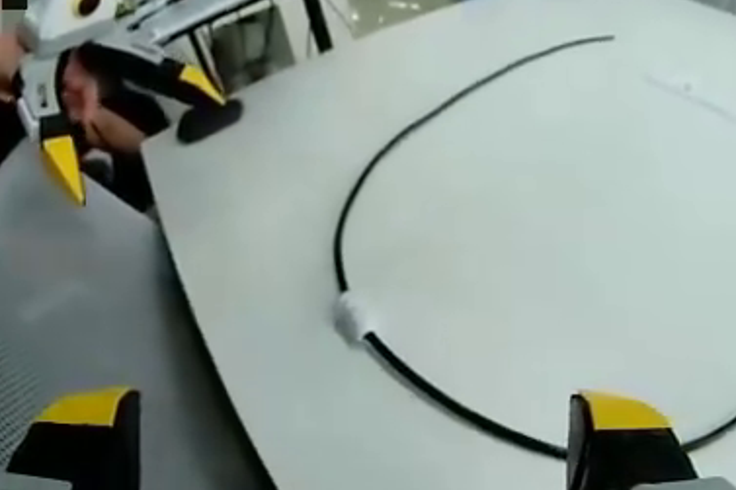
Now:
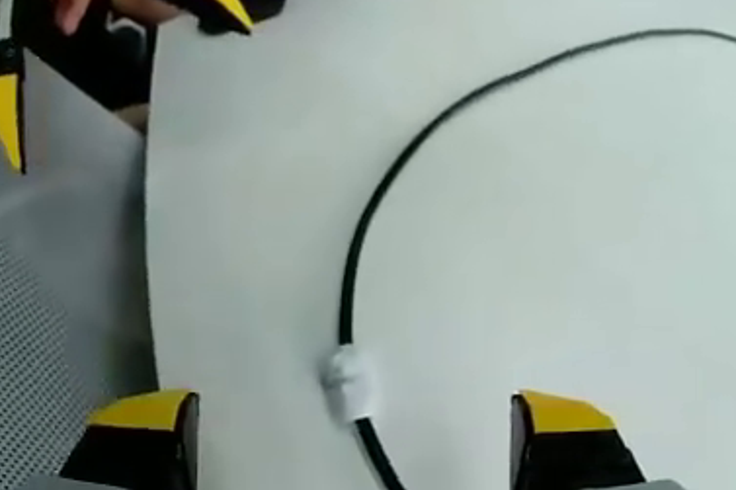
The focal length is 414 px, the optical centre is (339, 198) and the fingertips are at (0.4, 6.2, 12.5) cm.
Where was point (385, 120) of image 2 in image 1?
[338, 166]
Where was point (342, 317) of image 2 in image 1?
[338, 278]
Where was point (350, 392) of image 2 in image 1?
[356, 319]
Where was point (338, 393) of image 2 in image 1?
[349, 325]
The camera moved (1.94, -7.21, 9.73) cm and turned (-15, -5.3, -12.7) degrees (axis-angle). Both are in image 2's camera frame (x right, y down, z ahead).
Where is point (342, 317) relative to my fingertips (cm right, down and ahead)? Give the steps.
Match in image 1: (338, 278)
Lens distortion: small
With the camera's turn undone = (338, 278) rotated by (15, 5.3, 12.7) degrees = (371, 172)
Parallax in y = 172 - 317 = -145 px
Pixels from centre = 172 - 198 = -26 px
Depth = (focal length · move down - pixels from centre · move ahead) / parallax = (414 · (-7.21) - (-26) · 9.73) / (-145) = (-2984.94 - (-252.98)) / (-145) = -2731.96 / (-145) = 18.8 cm
Right of the camera = (x - centre x) · depth / focal length = (342 - 339) · 18.8 / 414 = 0.1 cm
Down from the camera = (y - centre y) · depth / focal length = (317 - 198) · 18.8 / 414 = 5.4 cm
Offset = (right, down, depth) - fingertips = (0.1, 5.4, 18.8) - (0.4, 6.2, 12.5) = (-0.3, -0.8, 6.3) cm
Between the fingers? no
